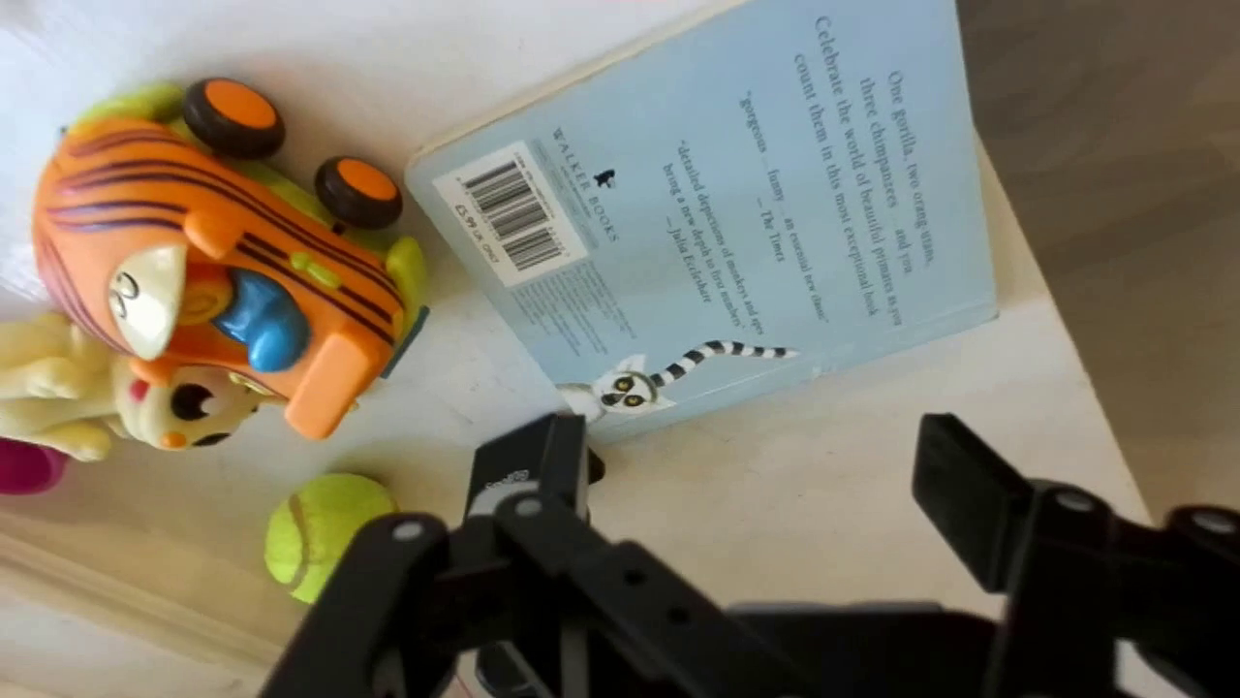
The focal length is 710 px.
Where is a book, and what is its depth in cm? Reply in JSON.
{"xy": [708, 219], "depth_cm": 27.2}
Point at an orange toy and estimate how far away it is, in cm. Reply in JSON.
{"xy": [178, 250], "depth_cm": 20.5}
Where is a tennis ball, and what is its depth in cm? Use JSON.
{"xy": [316, 522], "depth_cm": 33.9}
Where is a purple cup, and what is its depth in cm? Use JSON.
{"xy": [32, 463], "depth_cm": 31.8}
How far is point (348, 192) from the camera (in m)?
0.236
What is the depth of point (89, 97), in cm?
23.7
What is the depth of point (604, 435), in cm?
35.9
